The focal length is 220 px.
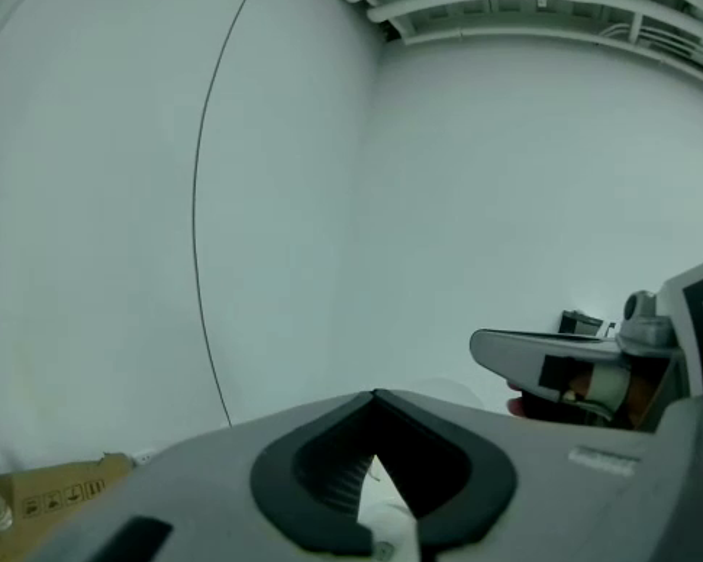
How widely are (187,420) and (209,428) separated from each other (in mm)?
99

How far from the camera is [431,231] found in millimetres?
893

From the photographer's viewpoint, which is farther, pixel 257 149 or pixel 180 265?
pixel 257 149

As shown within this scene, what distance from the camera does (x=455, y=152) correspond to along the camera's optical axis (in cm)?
83.2

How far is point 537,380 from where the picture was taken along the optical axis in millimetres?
89

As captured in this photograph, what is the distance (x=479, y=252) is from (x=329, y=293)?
2.326ft

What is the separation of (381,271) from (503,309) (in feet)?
1.794

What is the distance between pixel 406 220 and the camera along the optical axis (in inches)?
37.56

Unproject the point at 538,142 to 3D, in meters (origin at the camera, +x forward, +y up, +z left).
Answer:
(0.638, 0.582, -0.756)

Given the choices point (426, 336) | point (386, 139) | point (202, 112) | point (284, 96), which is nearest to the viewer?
point (202, 112)

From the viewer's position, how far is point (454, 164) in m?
0.837

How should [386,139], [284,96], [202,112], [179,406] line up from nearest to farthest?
[202,112] → [179,406] → [284,96] → [386,139]

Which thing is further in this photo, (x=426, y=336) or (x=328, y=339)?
(x=328, y=339)

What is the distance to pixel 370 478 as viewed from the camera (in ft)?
1.855

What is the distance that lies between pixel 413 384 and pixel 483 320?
0.389 m

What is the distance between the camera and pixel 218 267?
2.028 ft

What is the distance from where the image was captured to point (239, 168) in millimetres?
607

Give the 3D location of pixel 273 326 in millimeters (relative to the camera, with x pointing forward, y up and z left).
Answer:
(834, -180, 312)

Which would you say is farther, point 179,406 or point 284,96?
point 284,96

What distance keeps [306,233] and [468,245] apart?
0.668 m

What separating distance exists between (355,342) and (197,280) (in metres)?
0.759

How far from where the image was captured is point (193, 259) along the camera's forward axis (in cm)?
55.1

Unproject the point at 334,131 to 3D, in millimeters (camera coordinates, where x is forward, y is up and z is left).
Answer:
(896, 688, 85)
